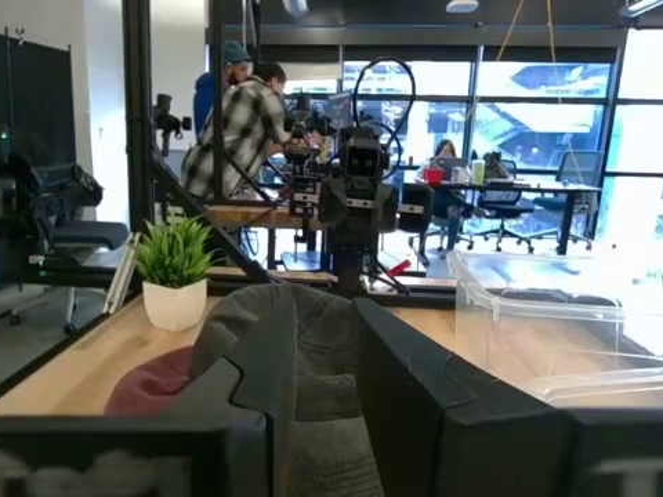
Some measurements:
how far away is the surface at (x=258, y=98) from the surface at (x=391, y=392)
roughly 2213 millimeters
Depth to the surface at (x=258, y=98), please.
roughly 2132 millimeters
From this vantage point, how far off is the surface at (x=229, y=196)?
roughly 2169 millimeters
